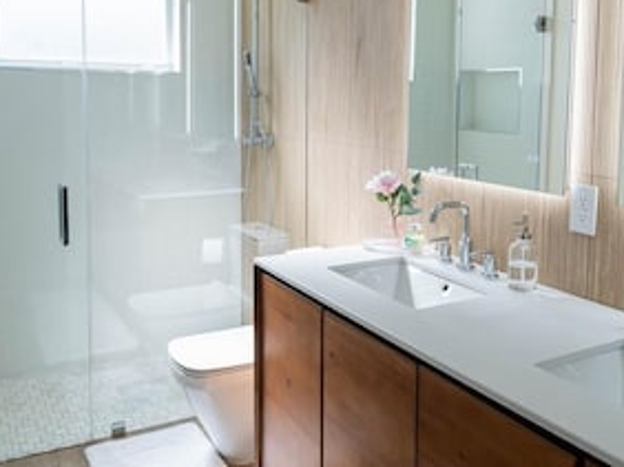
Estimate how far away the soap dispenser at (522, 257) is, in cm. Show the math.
Opposite edges: (523, 214), (523, 291)
Real span ≈ 21.6 cm
Span in pixels = 291 - 214 = 77 px
Focal length ≈ 670 px
Depth = focal length * real span / span in pixels = 670 * 21.6 / 77 = 187.9 cm
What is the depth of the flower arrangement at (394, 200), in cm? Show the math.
Opposite edges: (393, 171), (393, 231)
Real span ≈ 21.0 cm
Span in pixels = 231 - 171 = 60 px
Depth = focal length * real span / span in pixels = 670 * 21.0 / 60 = 234.5 cm
